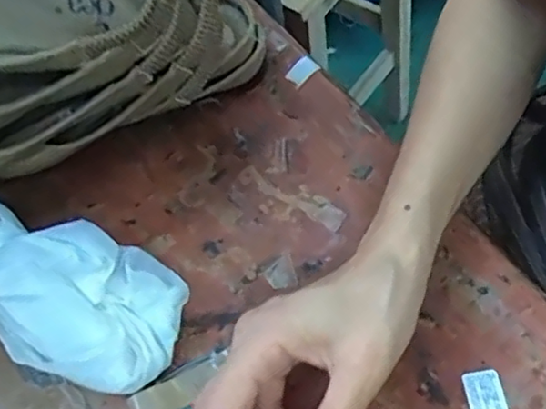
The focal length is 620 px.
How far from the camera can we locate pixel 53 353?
0.330 m

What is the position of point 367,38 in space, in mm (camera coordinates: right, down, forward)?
(179, -306, 1181)

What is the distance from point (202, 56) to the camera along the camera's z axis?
15.98 inches

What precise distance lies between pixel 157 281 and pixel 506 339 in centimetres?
19.8

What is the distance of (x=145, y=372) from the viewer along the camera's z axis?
33.5cm

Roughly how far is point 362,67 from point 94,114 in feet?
2.898

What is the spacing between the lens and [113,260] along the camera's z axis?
0.344 m

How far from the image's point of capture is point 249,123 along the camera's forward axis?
0.449 m

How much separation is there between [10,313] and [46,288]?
0.023 m

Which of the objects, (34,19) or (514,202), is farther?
(514,202)

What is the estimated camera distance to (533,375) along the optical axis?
32.2 cm

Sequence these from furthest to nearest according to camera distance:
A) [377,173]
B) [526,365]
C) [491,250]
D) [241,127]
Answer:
[241,127] → [377,173] → [491,250] → [526,365]

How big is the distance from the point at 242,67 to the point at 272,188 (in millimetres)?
89

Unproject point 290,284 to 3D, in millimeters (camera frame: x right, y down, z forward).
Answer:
(11, 49, 380)

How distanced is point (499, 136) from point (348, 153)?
0.331 ft

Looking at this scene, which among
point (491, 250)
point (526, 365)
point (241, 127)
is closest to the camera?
point (526, 365)

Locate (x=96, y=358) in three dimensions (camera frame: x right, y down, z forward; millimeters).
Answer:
(-88, 79, 327)

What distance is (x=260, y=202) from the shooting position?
416 millimetres

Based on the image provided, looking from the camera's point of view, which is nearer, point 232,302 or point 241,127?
point 232,302

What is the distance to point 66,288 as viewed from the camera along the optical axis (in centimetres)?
33.7

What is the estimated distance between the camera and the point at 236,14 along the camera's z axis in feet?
1.442

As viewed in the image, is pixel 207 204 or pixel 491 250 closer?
pixel 491 250

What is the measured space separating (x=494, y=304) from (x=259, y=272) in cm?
14.3
